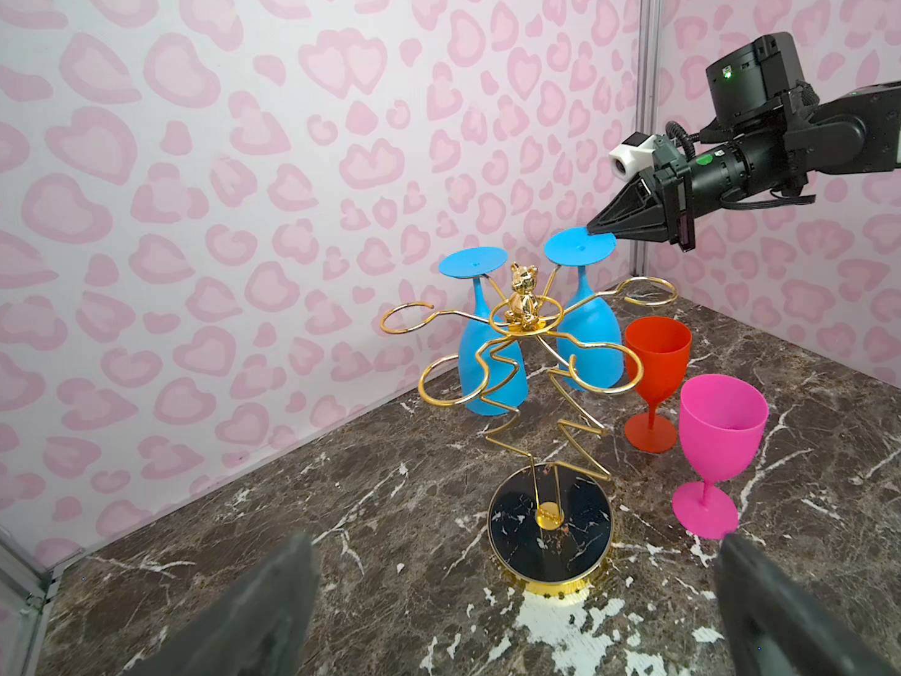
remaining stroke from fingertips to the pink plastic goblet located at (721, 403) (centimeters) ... 32
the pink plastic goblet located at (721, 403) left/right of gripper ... right
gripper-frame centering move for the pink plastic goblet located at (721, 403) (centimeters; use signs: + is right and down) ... [24, 20]
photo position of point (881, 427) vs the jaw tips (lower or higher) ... higher
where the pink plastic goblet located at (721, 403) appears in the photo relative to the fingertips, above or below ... above
